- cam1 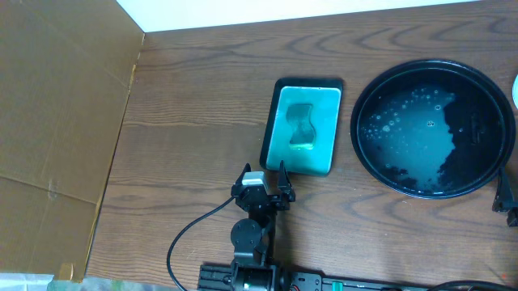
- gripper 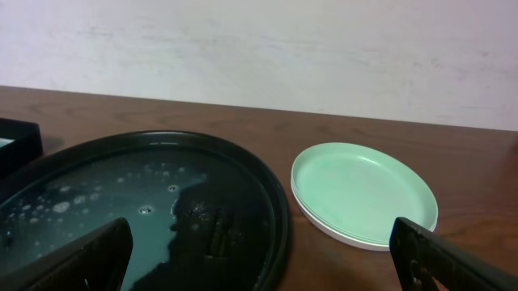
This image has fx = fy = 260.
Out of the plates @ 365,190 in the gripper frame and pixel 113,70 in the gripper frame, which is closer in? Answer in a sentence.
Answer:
The plates @ 365,190 in the gripper frame is closest.
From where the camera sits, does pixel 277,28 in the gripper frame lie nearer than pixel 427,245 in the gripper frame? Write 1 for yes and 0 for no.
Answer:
0
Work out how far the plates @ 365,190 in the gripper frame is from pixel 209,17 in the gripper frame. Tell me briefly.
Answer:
Around 0.434 m.
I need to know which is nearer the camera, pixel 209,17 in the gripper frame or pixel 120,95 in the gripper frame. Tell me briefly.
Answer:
Closer: pixel 209,17 in the gripper frame
